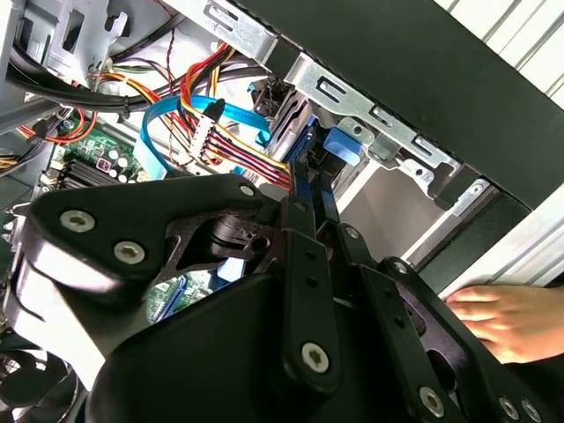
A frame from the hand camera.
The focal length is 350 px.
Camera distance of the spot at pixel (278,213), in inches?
About 4.7 inches.
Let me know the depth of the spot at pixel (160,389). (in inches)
About 2.2 inches.
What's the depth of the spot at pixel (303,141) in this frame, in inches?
About 6.4 inches.
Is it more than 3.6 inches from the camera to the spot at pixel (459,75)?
Yes.
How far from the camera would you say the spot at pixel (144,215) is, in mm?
About 81 millimeters.
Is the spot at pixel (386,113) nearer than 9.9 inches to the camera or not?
Yes.
